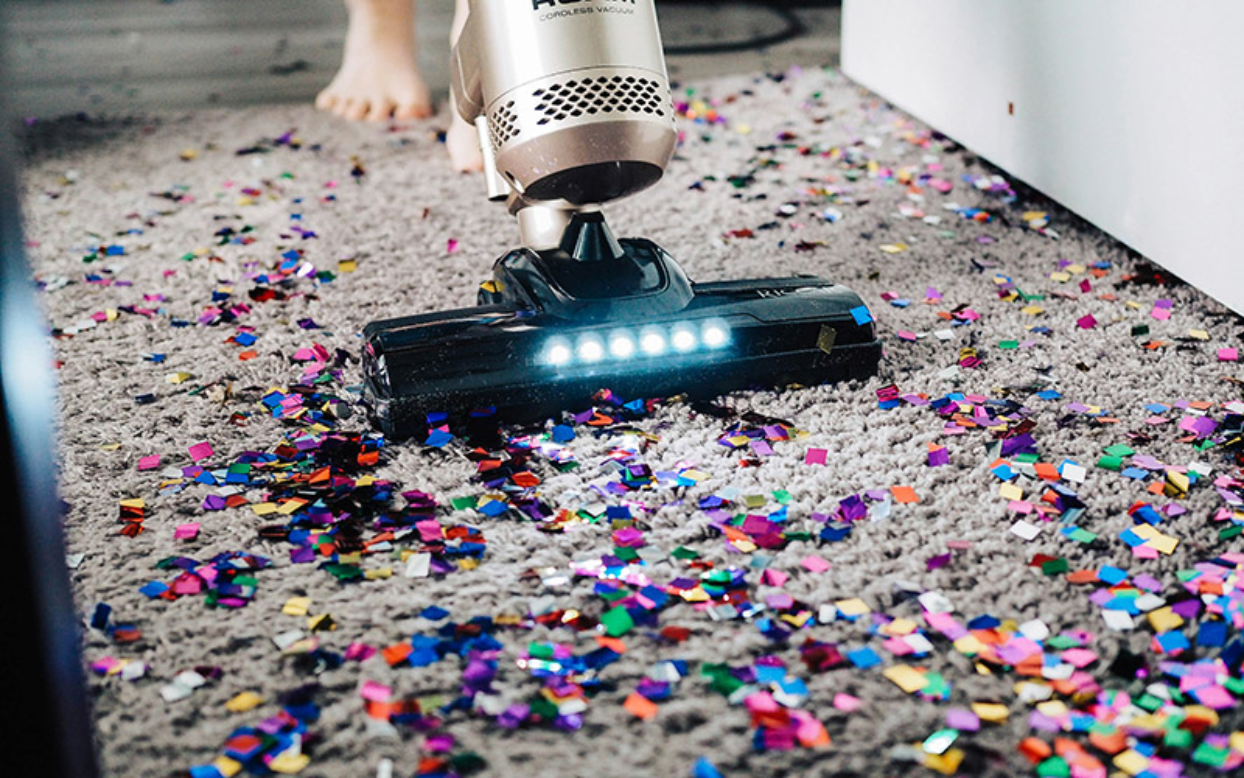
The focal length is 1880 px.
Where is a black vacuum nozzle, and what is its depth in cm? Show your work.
Location: (610, 335)
Edge pixels: (363, 358), (866, 316)
Apparent span = sqrt((866 - 363)^2 + (358 - 316)^2) = 505 px
Actual span ≈ 24.5 cm
Distance from the camera = focal length * actual span / apparent span = 1880 * 24.5 / 505 = 91.2 cm
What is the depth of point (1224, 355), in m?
0.974
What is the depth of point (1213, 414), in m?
0.908
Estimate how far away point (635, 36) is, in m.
0.890
